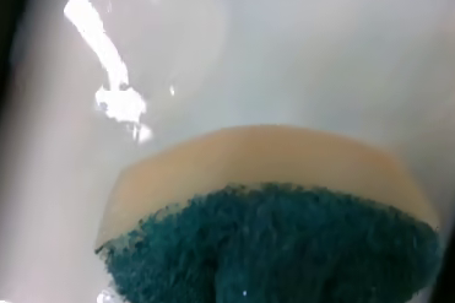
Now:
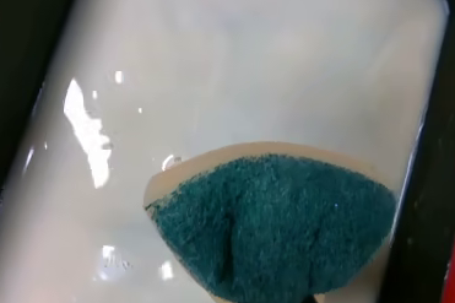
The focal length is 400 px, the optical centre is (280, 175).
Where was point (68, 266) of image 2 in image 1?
[59, 283]
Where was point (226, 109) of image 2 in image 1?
[239, 94]
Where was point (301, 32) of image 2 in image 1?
out of view
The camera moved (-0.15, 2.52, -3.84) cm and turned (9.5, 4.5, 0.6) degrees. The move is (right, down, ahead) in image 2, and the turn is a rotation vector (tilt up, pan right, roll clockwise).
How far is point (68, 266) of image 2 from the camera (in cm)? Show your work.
Same point in image 1: (59, 283)
Lens distortion: small
Corrected for the turn = (59, 283) rotated by (-9.5, -4.5, -0.6) degrees = (1, 369)
Disparity in y = 369 - 266 = 103 px
Pixels from centre = 369 - 175 = 194 px
Depth = (focal length * move down - pixels from centre * move ahead) / disparity = (400 * 2.52 - 194 * (-3.84)) / 103 = (1008 - (-744.96)) / 103 = 1752.96 / 103 = 17.0 cm
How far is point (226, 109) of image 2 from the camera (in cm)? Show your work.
Same point in image 1: (239, 94)
Lens distortion: small
Corrected for the turn = (239, 94) rotated by (-9.5, -4.5, -0.6) degrees = (207, 162)
Disparity in y = 162 - 109 = 53 px
Pixels from centre = 162 - 175 = -13 px
Depth = (focal length * move down - pixels from centre * move ahead) / disparity = (400 * 2.52 - (-13) * (-3.84)) / 53 = (1008 - 49.92) / 53 = 958.08 / 53 = 18.1 cm
